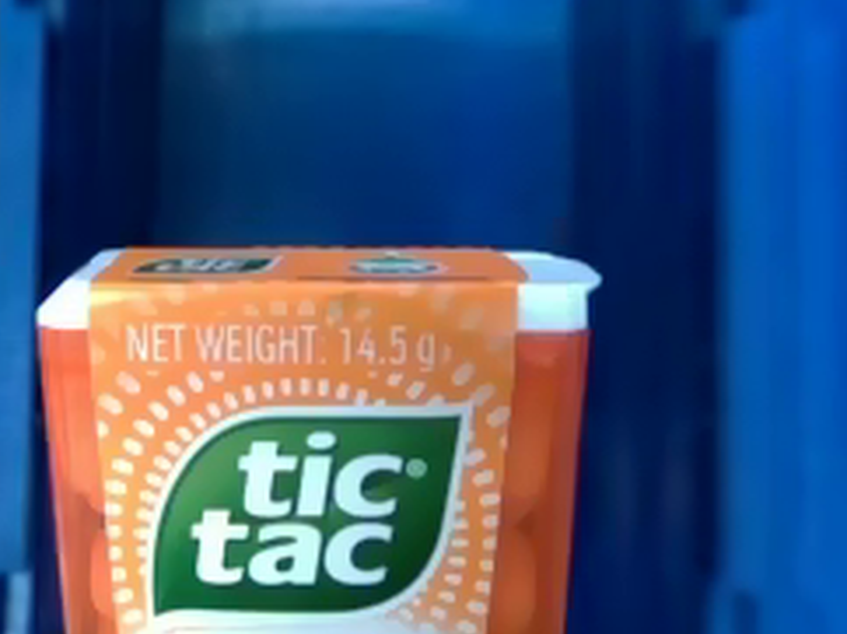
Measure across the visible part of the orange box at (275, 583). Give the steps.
Actual span ≈ 3.6 cm
Opposite edges: (64, 583), (565, 583)
Span in the image = 565 - 64 = 501 px
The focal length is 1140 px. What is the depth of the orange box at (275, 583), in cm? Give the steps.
Distance = focal length · actual span / span in the image = 1140 · 3.6 / 501 = 8.2 cm
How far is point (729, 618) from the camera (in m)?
0.138
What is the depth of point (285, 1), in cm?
22.1
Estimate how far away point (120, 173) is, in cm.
18.6
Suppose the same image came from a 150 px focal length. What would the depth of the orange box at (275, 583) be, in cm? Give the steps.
Distance = focal length · actual span / span in the image = 150 · 3.6 / 501 = 1.1 cm
